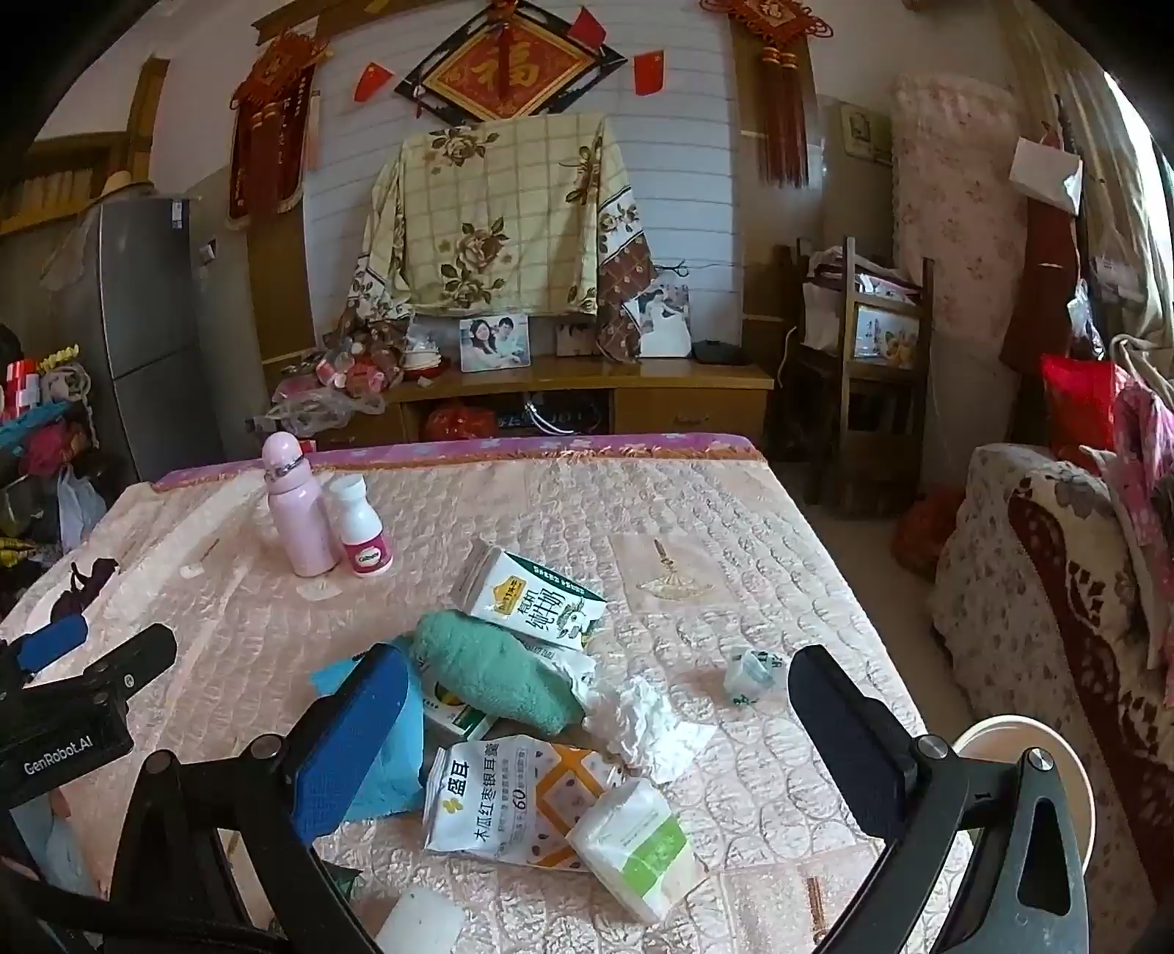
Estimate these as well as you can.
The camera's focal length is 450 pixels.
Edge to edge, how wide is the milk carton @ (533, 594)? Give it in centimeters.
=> 4.9
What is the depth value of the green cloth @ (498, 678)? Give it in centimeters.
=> 26.2
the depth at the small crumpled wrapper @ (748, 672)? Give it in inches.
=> 11.7
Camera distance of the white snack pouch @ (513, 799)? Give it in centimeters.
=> 22.7
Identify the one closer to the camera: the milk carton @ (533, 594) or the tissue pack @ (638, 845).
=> tissue pack
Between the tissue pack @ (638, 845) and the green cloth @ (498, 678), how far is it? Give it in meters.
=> 0.130
